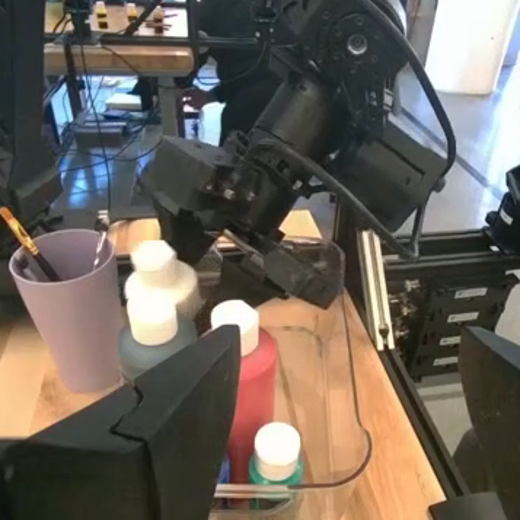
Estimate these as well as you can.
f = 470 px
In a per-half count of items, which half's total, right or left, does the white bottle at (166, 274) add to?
left
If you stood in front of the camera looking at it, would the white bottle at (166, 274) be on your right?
yes
